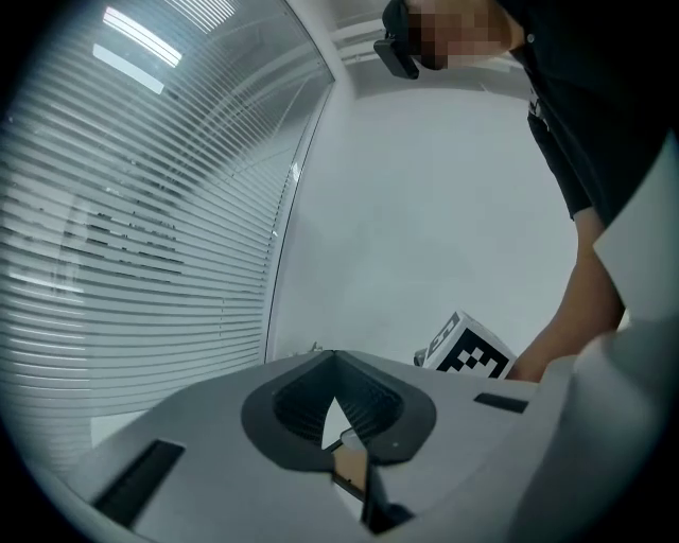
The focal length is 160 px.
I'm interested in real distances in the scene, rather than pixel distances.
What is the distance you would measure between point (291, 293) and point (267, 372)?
0.546 metres

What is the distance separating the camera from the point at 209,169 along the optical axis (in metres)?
0.281

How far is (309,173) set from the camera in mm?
645

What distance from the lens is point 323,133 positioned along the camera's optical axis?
2.195 feet

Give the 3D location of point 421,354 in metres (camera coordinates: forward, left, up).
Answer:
(0.174, -0.104, -0.104)

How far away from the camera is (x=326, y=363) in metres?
0.093

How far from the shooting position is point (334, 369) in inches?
3.75

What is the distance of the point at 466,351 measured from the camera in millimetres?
108

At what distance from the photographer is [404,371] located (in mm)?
72

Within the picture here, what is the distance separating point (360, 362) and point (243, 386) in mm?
63

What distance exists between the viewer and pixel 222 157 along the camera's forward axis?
300mm

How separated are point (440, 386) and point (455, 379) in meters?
0.011

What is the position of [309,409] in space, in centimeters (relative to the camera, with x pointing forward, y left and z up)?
(7.2, 1.6, -7.7)

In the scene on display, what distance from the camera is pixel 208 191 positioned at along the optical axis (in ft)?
0.965

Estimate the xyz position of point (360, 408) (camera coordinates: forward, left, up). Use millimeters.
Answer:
(75, -13, -79)
